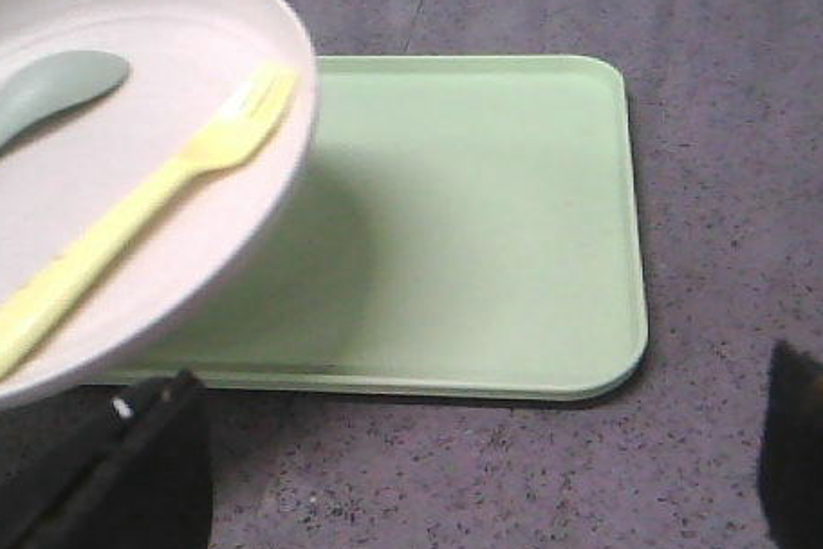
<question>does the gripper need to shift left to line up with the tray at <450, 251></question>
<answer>yes</answer>
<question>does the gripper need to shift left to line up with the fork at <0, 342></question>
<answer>yes</answer>
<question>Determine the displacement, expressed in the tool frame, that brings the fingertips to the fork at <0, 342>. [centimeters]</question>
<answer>15.6 cm left; 8.0 cm down; 16.1 cm forward.</answer>
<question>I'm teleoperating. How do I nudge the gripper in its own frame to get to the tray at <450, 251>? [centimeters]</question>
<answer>1.0 cm left; 10.3 cm down; 28.4 cm forward.</answer>
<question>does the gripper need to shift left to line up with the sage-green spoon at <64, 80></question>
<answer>yes</answer>
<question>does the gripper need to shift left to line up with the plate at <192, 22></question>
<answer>yes</answer>
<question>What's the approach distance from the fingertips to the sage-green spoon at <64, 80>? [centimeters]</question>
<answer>Approx. 27.8 cm.</answer>
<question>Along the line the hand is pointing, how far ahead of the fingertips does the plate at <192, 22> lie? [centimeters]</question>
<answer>Roughly 30.4 cm.</answer>
